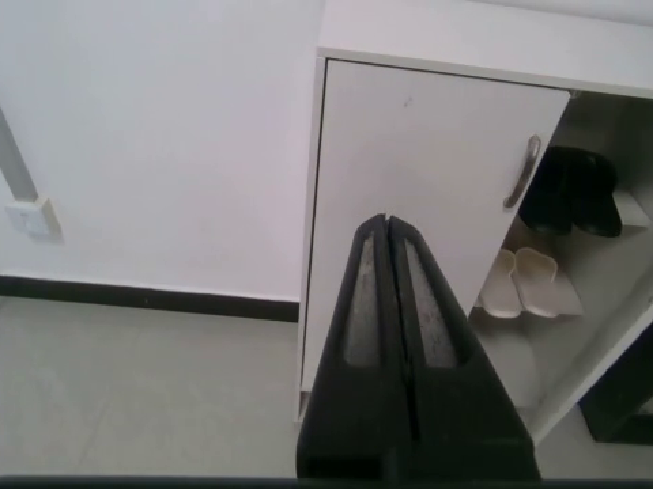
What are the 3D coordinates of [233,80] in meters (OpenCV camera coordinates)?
(-0.144, -0.255, 0.707)

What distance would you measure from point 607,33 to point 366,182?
1.254 ft

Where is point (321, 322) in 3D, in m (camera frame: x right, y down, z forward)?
(-0.006, 0.114, 0.648)

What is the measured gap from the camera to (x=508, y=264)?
0.770 m

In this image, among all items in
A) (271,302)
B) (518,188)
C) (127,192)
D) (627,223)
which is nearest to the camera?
(518,188)

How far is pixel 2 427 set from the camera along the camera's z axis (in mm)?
857

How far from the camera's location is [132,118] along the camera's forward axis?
76.0 cm

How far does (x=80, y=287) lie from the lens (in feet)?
3.357

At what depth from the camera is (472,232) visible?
531mm

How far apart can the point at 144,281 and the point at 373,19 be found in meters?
0.771

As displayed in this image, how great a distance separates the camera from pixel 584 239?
2.490 ft

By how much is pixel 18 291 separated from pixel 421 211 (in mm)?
977

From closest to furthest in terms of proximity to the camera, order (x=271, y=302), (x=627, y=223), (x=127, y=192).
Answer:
(x=627, y=223) → (x=127, y=192) → (x=271, y=302)

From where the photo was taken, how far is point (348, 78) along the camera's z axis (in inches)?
16.17

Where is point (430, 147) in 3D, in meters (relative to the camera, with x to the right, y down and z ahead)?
(0.107, -0.100, 0.456)

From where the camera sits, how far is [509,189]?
1.600 ft

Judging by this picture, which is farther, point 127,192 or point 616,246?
point 127,192

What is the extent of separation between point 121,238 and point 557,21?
2.800 ft

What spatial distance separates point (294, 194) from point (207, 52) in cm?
27.8

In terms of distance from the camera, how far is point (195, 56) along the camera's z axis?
0.688 m

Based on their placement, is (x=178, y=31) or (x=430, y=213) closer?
(x=430, y=213)

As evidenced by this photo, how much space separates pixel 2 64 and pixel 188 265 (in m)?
0.461

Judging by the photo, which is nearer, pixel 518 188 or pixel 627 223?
pixel 518 188
